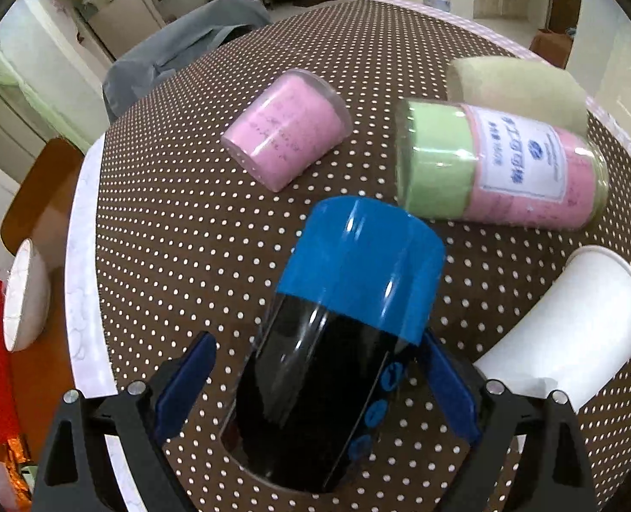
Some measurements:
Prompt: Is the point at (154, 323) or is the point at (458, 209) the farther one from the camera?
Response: the point at (154, 323)

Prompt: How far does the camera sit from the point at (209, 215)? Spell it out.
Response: seven inches

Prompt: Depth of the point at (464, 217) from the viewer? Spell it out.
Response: five inches

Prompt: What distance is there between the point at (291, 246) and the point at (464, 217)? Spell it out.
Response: four inches

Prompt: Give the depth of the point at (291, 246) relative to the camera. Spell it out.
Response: six inches

